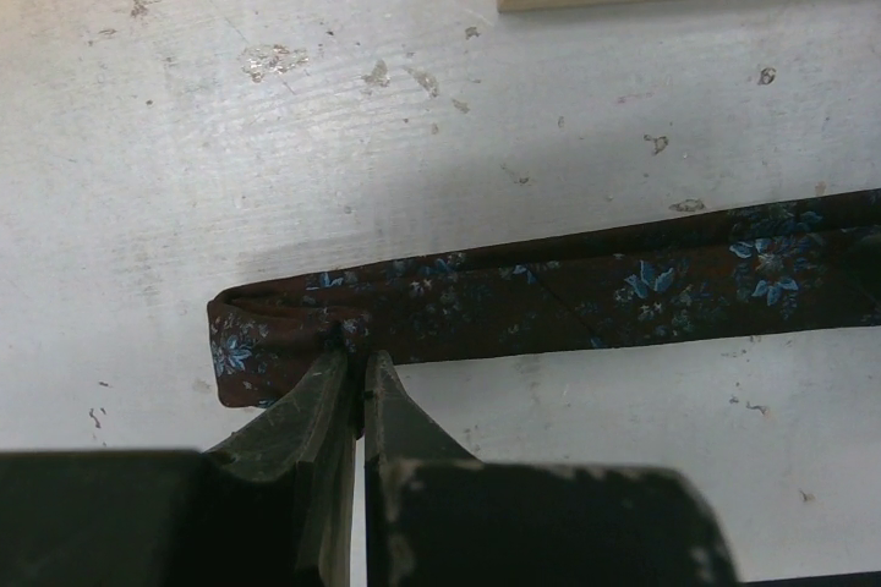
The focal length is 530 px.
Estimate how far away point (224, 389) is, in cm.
18.1
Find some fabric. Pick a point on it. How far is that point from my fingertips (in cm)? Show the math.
Where the fingertips would meet: at (359, 360), depth: about 14.9 cm
Fabric: at (736, 272), depth: about 16.7 cm
Ahead = object depth - fingertip depth = 16.7 - 14.9 = 1.8 cm
Right of the fingertips: about 11.9 cm
Down from the fingertips: about -2.6 cm
Distance = sqrt(ahead^2 + right^2 + down^2) = sqrt(1.8^2 + 11.9^2 + (-2.6)^2) = 12.3 cm
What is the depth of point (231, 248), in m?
0.19
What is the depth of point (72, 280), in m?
0.20
